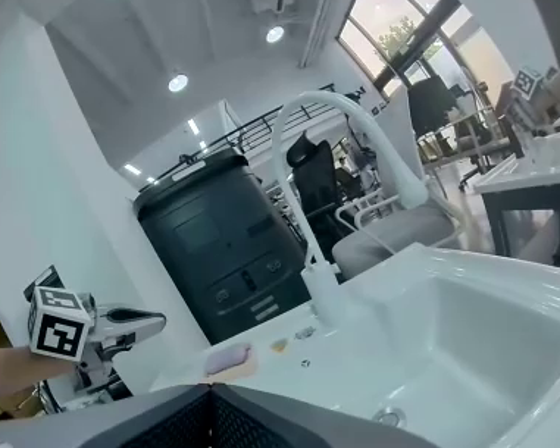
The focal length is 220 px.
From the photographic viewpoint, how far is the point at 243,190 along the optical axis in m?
0.876

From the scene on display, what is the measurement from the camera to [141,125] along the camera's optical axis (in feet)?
15.580

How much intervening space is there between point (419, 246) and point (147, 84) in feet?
19.839

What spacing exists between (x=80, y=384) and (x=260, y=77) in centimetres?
668.9

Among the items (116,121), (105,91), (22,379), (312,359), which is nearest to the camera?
(22,379)

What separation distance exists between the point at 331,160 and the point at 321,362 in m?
1.270

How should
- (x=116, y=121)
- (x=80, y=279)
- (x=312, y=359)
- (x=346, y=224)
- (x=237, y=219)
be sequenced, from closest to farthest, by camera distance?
(x=312, y=359), (x=80, y=279), (x=237, y=219), (x=346, y=224), (x=116, y=121)

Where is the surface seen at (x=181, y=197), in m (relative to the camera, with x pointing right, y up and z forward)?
(-0.354, 0.109, 0.773)

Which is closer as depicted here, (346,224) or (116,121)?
(346,224)

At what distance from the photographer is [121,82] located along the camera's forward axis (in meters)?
3.883

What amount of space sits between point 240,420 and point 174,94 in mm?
6305

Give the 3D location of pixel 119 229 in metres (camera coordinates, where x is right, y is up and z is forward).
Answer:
(-0.440, 0.002, 0.518)

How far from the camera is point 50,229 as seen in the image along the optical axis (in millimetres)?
405

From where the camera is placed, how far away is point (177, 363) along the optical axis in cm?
43.6

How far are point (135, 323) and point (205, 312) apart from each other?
53.2 centimetres

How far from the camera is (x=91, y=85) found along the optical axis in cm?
341.7

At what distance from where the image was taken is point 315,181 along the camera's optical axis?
5.204ft

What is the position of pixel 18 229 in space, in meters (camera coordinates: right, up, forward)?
(-1.370, 0.064, 0.683)

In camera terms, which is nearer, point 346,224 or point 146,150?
point 346,224

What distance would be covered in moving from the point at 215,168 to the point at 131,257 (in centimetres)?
45.5

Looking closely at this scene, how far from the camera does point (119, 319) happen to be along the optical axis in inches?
9.55

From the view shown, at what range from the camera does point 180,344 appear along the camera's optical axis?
50.7 cm

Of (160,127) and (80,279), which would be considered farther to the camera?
(160,127)
